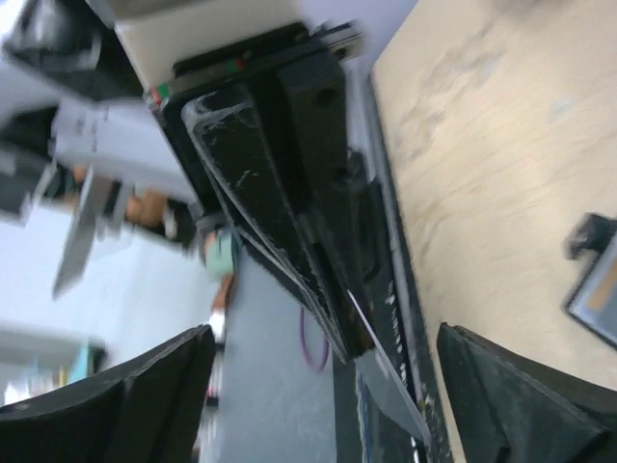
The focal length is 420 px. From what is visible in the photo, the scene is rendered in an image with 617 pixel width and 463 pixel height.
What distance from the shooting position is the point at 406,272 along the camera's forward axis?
1.355 ft

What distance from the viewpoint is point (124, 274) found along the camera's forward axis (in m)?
2.833

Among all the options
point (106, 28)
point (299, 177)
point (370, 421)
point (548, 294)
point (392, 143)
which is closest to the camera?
point (299, 177)

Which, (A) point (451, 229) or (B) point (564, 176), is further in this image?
(A) point (451, 229)

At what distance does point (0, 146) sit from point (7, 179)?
2.886ft

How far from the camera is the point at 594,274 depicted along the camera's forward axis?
0.787 ft

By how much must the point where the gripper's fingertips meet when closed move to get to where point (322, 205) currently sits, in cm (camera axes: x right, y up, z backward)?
(-0.1, 3.8, -1.7)

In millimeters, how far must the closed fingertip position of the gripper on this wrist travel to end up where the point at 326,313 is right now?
28

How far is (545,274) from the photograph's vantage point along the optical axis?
0.890 ft

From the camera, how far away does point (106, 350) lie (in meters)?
2.820

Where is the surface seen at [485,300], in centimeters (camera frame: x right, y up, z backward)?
(13.6, -5.3, -31.2)

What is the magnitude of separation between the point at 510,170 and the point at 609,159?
0.260 ft

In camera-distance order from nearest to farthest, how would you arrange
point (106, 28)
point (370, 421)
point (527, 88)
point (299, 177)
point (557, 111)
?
1. point (299, 177)
2. point (106, 28)
3. point (557, 111)
4. point (527, 88)
5. point (370, 421)

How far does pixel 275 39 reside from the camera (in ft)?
0.479

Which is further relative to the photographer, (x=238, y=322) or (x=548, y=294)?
(x=238, y=322)

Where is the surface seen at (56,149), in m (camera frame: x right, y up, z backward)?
(-0.247, 0.080, -0.424)

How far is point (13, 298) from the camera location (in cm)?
268.4

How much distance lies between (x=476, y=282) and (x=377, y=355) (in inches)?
6.99

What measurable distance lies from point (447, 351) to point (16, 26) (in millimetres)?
290

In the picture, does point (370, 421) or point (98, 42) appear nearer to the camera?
point (98, 42)

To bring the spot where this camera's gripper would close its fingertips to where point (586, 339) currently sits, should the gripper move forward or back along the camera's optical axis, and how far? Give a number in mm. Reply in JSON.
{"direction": "forward", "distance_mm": 86}

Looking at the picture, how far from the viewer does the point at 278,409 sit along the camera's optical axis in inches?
22.76

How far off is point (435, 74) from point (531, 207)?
0.240 m

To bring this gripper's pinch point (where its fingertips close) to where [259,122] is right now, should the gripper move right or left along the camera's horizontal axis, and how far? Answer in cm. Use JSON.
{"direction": "left", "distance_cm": 2.3}

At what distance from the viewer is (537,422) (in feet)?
0.228

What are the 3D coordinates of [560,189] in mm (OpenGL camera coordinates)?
(176, 29, -280)

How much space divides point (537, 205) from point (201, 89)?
0.843 feet
